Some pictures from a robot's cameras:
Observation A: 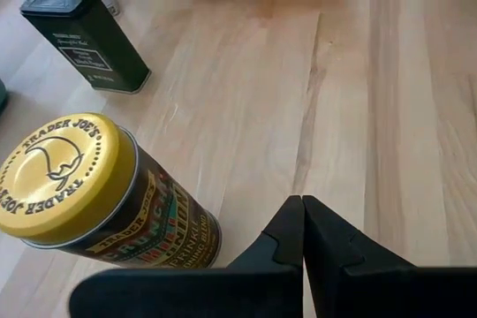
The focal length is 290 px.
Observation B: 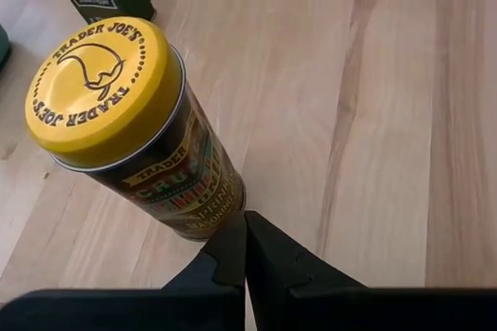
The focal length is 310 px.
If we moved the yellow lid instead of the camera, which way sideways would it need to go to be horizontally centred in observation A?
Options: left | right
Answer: right
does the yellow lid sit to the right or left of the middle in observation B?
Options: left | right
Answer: left
